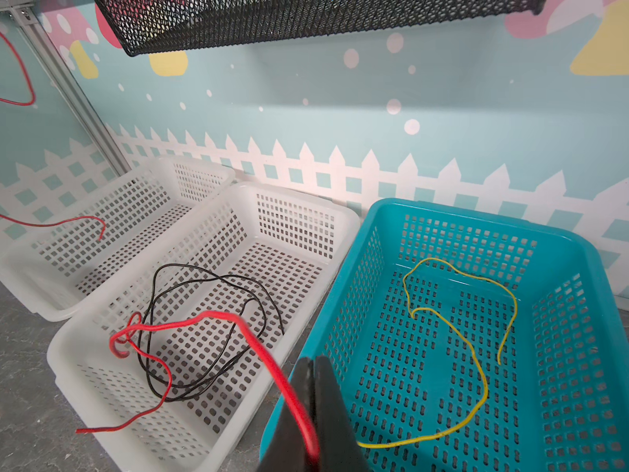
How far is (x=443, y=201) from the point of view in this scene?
0.43m

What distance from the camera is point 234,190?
1.627 ft

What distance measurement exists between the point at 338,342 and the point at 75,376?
11.03 inches

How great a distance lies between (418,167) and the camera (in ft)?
1.37

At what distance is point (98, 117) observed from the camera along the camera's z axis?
69.6cm

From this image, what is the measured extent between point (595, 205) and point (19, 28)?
109.5 centimetres

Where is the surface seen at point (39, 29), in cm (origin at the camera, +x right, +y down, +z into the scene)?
(-60.6, -42.5, 56.7)

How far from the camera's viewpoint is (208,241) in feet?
1.54

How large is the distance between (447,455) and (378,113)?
404mm

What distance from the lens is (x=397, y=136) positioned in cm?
40.0

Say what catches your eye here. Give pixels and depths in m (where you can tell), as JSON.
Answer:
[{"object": "teal basket", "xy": [351, 294], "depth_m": 0.333}, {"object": "coiled black cable", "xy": [184, 270]}, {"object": "yellow cable", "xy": [486, 387]}]

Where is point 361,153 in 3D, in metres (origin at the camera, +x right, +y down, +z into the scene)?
(0.079, -0.130, 0.444)

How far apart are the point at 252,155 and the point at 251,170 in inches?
1.39

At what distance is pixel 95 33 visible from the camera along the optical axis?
52.6 cm

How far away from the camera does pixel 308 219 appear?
1.496ft

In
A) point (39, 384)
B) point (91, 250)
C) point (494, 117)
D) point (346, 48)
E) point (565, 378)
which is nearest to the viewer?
point (565, 378)

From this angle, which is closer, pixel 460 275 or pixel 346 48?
pixel 346 48

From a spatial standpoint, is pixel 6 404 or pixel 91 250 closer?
pixel 6 404
